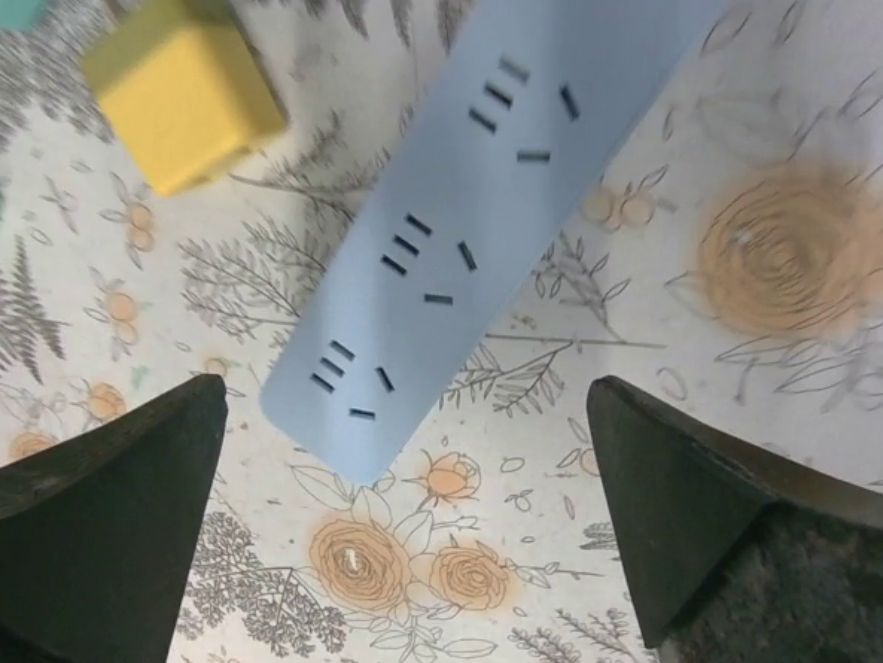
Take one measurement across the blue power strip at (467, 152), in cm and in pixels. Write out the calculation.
Real size ≈ 4.4 cm
Opposite edges: (414, 113), (565, 224)
Apparent size = √((565 - 414)² + (224 - 113)²) = 187 px
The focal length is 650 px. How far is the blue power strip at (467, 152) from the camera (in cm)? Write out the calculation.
Distance from the camera = focal length · real size / apparent size = 650 · 4.4 / 187 = 15.3 cm
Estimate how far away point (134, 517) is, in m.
0.10
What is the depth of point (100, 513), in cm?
9.1
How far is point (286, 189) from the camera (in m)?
0.20
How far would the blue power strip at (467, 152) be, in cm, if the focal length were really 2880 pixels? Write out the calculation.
Distance from the camera = focal length · real size / apparent size = 2880 · 4.4 / 187 = 67.8 cm
